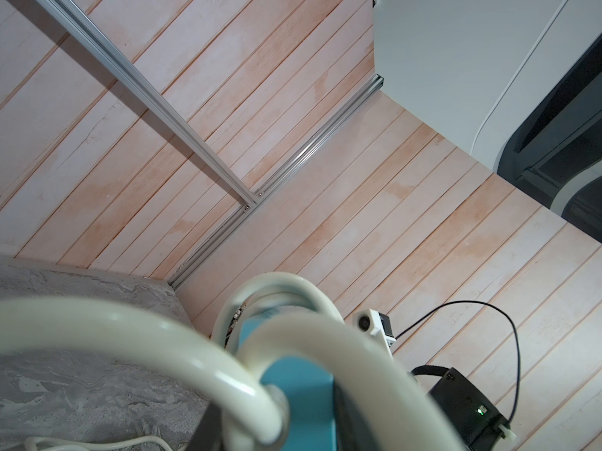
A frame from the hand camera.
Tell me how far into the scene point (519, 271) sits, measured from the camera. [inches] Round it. 26 inches
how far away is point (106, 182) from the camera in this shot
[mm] 490 millimetres
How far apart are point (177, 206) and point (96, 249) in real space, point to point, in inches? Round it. 8 inches
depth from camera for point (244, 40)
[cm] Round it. 51 centimetres
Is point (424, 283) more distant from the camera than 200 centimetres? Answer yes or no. no
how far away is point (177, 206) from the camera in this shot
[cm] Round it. 66 centimetres
